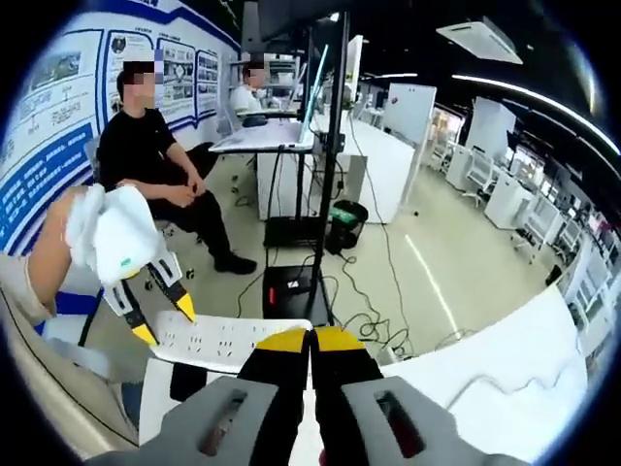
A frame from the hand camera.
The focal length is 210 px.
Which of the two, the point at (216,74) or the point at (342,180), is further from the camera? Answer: the point at (216,74)
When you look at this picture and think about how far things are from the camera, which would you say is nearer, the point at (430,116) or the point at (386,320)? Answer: the point at (386,320)
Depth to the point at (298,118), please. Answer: 0.80 metres
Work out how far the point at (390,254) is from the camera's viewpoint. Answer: 1.49 metres
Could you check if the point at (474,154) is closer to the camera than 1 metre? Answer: no
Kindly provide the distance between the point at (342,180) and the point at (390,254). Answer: 0.77 metres
